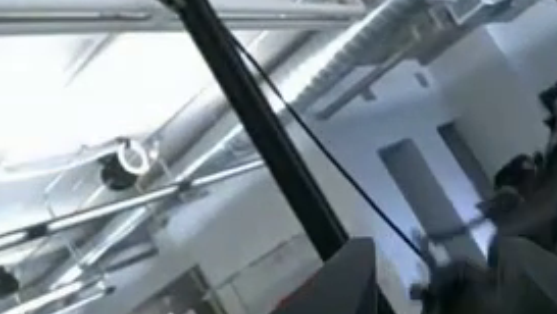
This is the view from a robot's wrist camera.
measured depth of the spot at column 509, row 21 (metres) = 5.57
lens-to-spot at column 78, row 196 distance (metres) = 5.45
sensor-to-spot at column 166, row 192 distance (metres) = 5.60
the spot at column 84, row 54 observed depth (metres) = 4.00
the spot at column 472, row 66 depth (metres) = 5.67
